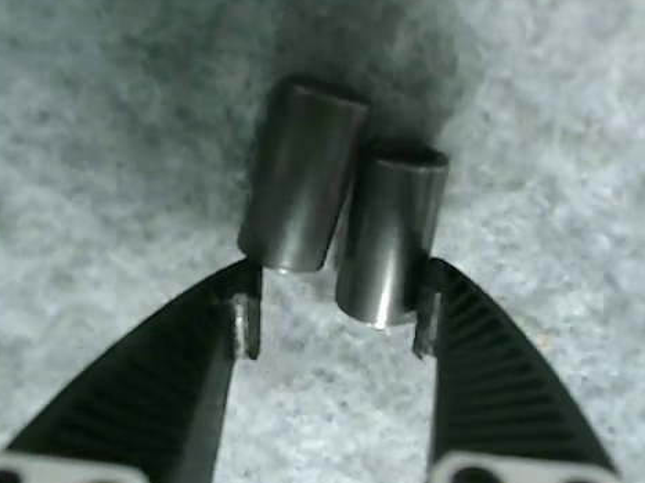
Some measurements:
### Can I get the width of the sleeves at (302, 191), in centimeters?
Approx. 2 cm

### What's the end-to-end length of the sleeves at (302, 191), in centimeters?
Approx. 3 cm

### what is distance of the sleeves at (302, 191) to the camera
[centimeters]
Approx. 11 cm

